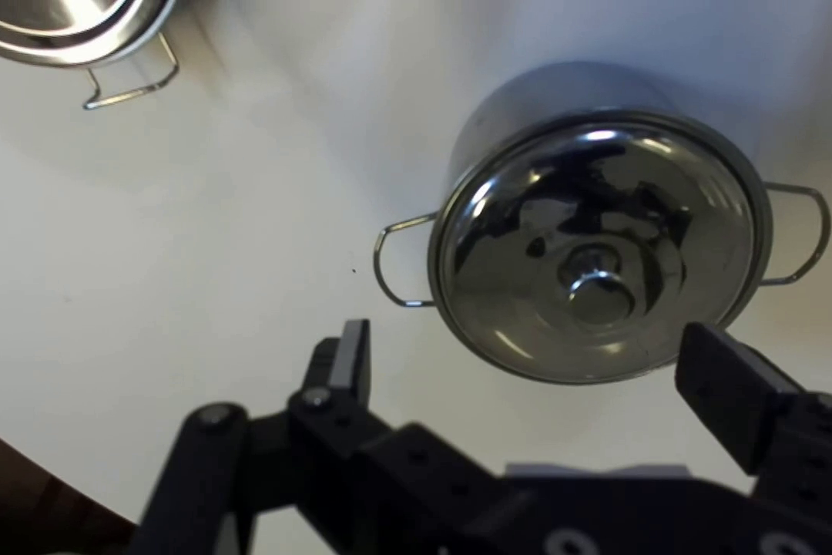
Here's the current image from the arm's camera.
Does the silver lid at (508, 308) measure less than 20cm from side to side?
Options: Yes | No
Yes
